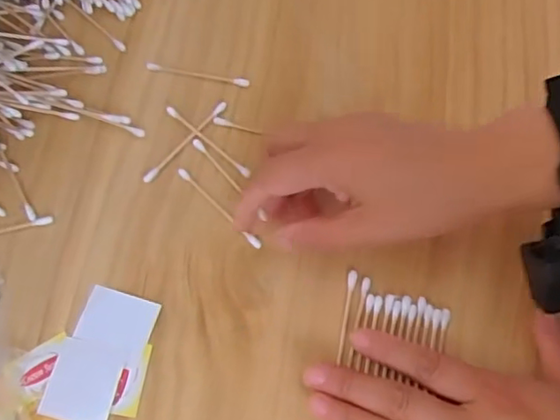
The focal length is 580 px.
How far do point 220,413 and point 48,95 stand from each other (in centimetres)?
23.2

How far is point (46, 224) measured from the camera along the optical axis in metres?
0.361

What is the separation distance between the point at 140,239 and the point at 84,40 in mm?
159

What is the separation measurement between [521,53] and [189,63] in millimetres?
223

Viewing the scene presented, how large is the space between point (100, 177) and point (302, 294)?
0.149m

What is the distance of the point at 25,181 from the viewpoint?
373mm

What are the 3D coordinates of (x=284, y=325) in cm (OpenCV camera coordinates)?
(0.3, 6.5, 32.7)

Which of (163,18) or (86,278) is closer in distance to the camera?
(86,278)

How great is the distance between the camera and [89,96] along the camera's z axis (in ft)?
1.277

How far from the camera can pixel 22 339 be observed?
335mm

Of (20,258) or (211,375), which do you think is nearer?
(211,375)

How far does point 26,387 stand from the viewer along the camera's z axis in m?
0.324

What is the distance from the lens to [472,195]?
0.885 feet

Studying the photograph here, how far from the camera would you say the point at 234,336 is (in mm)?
326

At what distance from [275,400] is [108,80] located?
237 millimetres

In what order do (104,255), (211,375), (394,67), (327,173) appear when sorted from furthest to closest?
(394,67) > (104,255) > (211,375) > (327,173)

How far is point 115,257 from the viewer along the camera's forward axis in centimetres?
34.9

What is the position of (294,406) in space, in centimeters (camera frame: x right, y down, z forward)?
(0.8, 10.5, 31.0)

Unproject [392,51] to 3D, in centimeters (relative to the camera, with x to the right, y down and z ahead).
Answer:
(7.7, -10.8, 39.2)

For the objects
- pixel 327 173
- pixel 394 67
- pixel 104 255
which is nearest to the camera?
pixel 327 173

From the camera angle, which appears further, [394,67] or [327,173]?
[394,67]

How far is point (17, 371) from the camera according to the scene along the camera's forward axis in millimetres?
328

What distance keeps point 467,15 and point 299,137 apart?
17.4 cm
